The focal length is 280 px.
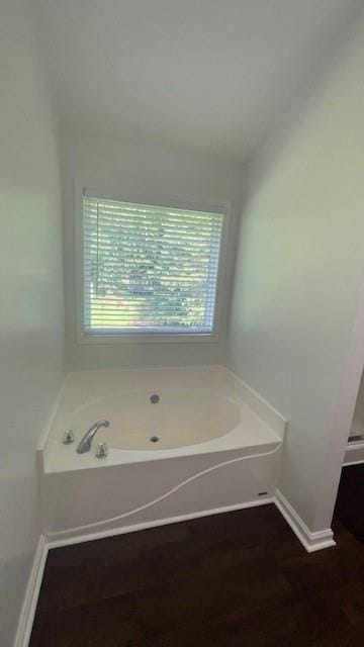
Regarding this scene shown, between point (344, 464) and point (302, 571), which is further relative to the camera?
point (344, 464)

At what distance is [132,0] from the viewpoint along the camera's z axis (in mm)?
1198

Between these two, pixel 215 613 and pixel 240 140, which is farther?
pixel 240 140

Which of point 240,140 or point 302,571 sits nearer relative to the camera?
point 302,571

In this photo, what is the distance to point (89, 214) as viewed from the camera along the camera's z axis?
2082 mm

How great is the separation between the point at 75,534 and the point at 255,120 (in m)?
2.71

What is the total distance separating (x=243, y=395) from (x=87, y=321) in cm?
138

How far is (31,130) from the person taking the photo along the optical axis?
120 centimetres

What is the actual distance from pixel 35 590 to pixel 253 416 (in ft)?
4.82

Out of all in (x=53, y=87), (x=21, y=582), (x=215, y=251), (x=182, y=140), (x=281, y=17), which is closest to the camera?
(x=21, y=582)

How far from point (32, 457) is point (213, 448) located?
937 millimetres

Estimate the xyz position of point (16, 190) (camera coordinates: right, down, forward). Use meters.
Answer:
(-0.61, -0.49, 1.02)

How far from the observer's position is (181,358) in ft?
8.33

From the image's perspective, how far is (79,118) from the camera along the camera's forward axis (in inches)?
71.9

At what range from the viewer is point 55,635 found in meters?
1.08

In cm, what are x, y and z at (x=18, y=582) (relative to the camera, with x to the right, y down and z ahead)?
(-61, 97, 104)

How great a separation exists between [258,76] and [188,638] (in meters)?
2.70

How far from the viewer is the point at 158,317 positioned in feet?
7.82

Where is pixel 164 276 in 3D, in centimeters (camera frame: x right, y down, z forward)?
(-15, -39, 230)

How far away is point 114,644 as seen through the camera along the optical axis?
41.9 inches

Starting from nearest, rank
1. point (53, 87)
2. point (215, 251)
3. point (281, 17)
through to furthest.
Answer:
1. point (281, 17)
2. point (53, 87)
3. point (215, 251)

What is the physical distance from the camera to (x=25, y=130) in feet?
3.67

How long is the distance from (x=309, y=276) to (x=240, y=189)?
121 cm
